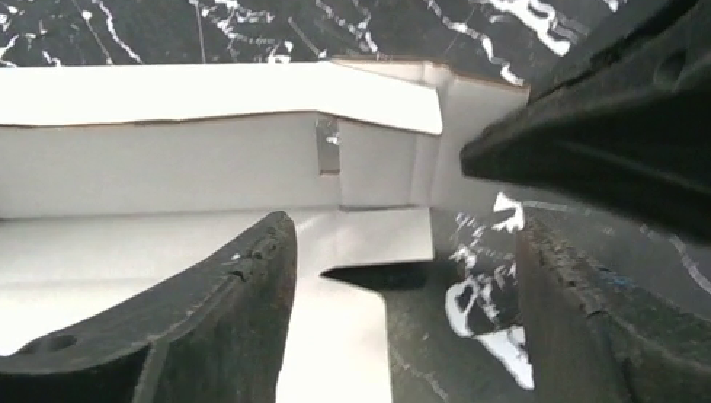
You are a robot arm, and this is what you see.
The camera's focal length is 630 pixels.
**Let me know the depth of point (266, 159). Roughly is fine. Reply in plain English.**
It's roughly 0.21 m from the lens.

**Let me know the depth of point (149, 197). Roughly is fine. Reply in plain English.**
It's roughly 0.22 m from the lens.

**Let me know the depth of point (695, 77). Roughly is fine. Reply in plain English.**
It's roughly 0.12 m from the lens.

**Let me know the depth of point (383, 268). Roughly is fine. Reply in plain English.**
It's roughly 0.24 m from the lens.

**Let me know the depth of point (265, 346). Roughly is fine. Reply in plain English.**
It's roughly 0.13 m from the lens.

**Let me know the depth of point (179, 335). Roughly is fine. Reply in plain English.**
It's roughly 0.08 m from the lens.

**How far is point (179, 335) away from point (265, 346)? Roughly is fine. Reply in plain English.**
Looks like 0.05 m.

